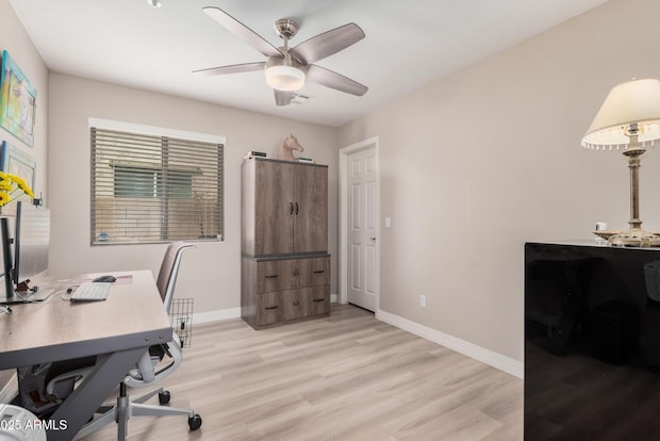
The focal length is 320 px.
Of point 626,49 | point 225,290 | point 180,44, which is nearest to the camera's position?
point 626,49

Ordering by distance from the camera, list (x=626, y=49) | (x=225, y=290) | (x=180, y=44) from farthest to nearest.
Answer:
(x=225, y=290), (x=180, y=44), (x=626, y=49)

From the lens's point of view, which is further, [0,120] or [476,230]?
[476,230]

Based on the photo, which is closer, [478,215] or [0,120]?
[0,120]

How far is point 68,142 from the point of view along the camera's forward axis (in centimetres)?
295

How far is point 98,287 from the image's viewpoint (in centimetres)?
178

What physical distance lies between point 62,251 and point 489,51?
409 cm

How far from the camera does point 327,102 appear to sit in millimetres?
3563

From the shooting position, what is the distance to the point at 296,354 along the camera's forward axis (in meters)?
2.74

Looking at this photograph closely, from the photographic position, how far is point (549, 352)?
4.48ft

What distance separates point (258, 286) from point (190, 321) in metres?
0.86

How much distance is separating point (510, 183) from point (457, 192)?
0.47 metres

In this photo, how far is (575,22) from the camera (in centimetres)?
205

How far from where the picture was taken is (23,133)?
2.21 metres

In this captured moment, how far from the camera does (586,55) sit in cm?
201

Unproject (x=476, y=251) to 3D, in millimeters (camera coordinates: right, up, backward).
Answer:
(1239, -265, -2667)

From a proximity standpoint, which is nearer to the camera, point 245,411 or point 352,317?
point 245,411

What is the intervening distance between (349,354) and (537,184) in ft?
6.55

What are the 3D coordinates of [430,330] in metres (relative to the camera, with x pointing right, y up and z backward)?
(0.98, -1.07, -3.08)

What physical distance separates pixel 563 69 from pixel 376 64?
1.35 m

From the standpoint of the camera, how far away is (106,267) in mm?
3104

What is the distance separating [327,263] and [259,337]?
1.11 metres

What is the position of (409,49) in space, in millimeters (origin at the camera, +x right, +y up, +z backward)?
(623, 1338, -2463)
